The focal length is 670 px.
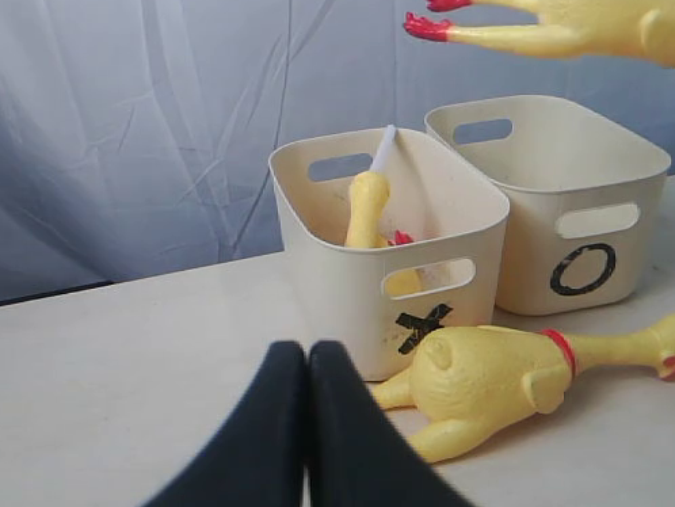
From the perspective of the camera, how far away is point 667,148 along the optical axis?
3.475 ft

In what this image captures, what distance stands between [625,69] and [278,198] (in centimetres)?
60.8

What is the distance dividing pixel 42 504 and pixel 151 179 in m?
0.47

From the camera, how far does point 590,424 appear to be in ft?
1.81

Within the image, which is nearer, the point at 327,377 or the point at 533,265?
the point at 327,377

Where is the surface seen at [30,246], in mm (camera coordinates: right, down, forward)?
(-452, -11, 968)

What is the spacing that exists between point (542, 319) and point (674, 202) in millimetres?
331

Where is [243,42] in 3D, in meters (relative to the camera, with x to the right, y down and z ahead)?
(-0.113, -0.253, 0.785)

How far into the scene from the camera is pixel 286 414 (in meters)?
0.09

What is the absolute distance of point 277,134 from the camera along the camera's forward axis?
866 millimetres

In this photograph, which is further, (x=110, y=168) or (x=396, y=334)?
(x=110, y=168)

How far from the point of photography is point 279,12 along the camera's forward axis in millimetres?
776

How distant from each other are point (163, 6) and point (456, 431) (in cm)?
55.3

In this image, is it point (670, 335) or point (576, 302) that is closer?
point (670, 335)

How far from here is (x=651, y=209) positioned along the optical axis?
0.63 meters

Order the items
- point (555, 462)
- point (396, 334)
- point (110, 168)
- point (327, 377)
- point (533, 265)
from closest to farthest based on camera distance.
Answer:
1. point (327, 377)
2. point (555, 462)
3. point (396, 334)
4. point (533, 265)
5. point (110, 168)

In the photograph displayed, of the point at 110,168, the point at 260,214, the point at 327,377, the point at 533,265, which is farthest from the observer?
the point at 260,214

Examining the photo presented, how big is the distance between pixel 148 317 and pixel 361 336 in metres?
0.25

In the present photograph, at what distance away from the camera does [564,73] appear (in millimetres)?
937

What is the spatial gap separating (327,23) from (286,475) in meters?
0.78

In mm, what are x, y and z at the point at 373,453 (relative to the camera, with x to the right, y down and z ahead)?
(4, 24, 82)

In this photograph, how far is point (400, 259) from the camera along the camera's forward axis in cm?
51.6

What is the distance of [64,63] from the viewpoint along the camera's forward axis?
0.76 m
